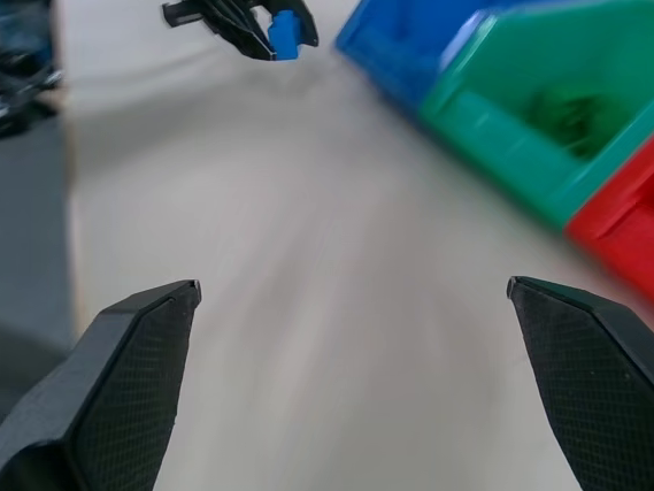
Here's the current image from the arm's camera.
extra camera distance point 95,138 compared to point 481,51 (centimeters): 5.5
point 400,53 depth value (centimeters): 29.6
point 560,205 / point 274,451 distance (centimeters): 16.3
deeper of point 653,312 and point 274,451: point 653,312
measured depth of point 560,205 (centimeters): 20.7
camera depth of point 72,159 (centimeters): 28.8
